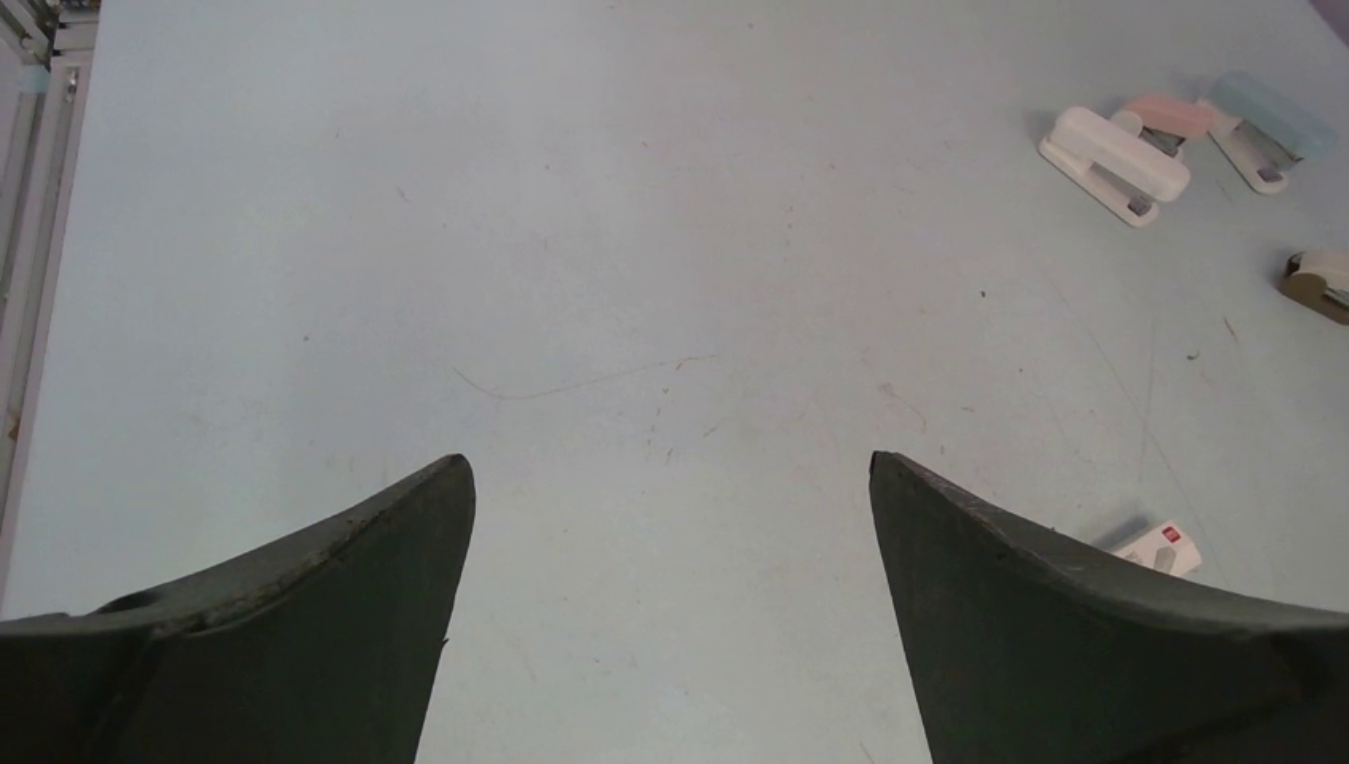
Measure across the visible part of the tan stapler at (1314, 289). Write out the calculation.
Real span ≈ 4.5 cm
Edges: (1314, 252), (1314, 311)
Span in pixels = 311 - 252 = 59 px
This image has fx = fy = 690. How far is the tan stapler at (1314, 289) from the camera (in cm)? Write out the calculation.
Distance from the camera = focal length * real span / span in pixels = 690 * 4.5 / 59 = 52.6 cm
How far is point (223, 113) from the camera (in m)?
0.48
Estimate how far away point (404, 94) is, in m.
0.51
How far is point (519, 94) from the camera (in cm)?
52.0
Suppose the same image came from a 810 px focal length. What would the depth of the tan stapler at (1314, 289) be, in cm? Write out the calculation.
Distance from the camera = focal length * real span / span in pixels = 810 * 4.5 / 59 = 61.8 cm
